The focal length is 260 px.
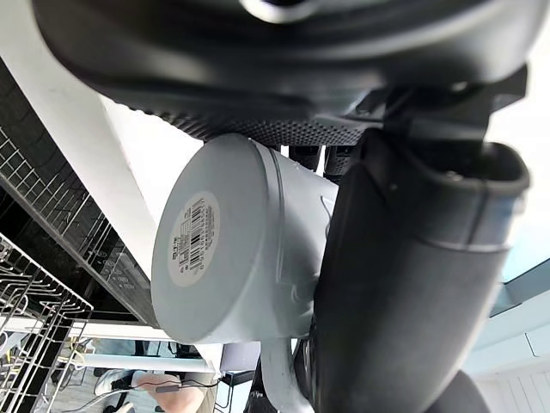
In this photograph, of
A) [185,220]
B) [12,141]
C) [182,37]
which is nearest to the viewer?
[182,37]

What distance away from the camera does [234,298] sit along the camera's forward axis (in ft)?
0.22

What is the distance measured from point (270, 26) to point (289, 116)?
21 mm

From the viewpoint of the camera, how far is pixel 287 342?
81 mm

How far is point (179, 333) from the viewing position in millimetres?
79

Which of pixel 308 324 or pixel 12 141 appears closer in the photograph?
pixel 308 324

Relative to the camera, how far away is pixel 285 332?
3.05 inches

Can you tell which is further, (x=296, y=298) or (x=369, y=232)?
(x=296, y=298)

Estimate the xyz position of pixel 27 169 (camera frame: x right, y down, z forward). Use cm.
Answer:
(-24.7, -4.8, 23.9)

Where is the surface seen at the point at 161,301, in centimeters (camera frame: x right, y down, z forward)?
(-4.4, 2.9, 9.1)

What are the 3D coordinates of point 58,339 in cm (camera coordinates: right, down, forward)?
(-50.0, 26.3, 54.8)

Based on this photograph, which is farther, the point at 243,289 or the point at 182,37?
the point at 243,289

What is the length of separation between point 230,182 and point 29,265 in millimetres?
524

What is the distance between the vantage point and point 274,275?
0.07m

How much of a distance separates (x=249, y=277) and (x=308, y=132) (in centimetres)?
5.0

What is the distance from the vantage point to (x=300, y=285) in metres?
0.07

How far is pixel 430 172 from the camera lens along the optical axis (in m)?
0.04

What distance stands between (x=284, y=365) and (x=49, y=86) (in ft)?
0.58

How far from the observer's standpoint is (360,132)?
0.08 m

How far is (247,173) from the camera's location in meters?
0.08

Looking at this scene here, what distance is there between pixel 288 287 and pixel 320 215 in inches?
0.97

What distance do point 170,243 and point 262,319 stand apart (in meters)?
0.05

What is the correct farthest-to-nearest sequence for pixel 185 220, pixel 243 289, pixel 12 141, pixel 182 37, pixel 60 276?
pixel 60 276
pixel 12 141
pixel 185 220
pixel 243 289
pixel 182 37
